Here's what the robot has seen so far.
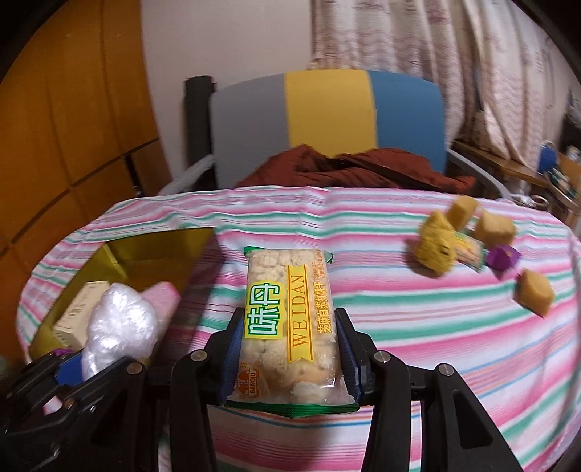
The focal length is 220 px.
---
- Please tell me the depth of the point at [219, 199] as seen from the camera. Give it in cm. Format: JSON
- {"estimate_cm": 45.8}
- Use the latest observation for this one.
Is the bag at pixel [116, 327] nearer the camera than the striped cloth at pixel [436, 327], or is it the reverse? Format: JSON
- {"estimate": "bag"}
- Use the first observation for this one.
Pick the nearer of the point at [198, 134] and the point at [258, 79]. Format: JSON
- {"estimate": "point at [258, 79]"}
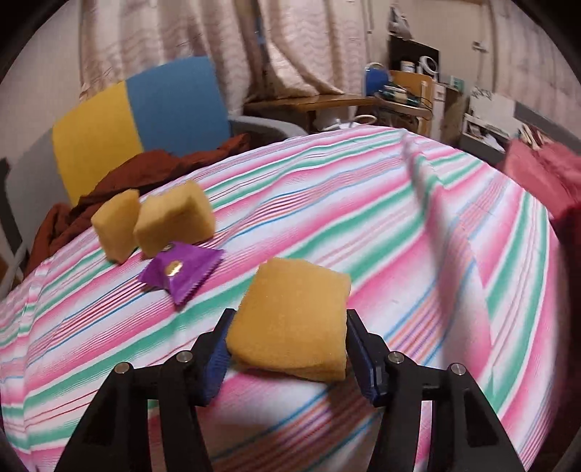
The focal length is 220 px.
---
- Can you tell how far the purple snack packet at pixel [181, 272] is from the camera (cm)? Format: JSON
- {"estimate_cm": 15.0}
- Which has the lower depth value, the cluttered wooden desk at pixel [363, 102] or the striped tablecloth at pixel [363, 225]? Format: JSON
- {"estimate": "striped tablecloth"}
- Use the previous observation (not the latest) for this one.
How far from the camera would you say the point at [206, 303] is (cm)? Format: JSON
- {"estimate_cm": 23.3}
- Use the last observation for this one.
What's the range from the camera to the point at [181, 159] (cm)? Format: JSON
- {"estimate_cm": 44.4}
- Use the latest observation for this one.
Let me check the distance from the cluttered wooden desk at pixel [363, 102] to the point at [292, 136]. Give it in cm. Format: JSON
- {"estimate_cm": 64.9}
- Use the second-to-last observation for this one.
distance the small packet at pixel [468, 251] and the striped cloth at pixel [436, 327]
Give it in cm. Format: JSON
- {"estimate_cm": 14.2}
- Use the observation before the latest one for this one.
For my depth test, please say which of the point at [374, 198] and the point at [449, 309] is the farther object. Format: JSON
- {"estimate": "point at [374, 198]"}
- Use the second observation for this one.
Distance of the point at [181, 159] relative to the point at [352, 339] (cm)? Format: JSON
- {"estimate_cm": 51.8}
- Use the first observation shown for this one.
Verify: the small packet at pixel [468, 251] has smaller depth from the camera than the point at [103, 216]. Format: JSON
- {"estimate": true}
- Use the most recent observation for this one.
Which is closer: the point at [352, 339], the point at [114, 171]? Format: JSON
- {"estimate": "point at [352, 339]"}
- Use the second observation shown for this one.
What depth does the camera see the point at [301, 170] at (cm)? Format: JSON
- {"estimate_cm": 29.1}
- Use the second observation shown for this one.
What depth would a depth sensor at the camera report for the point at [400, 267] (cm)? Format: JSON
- {"estimate_cm": 15.7}
